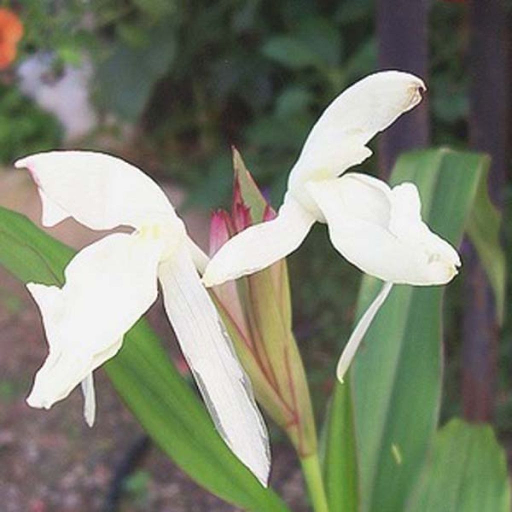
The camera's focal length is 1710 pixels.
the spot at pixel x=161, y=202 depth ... 392mm
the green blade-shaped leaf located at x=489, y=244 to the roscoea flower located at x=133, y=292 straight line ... 243mm
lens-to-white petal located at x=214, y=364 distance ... 384mm
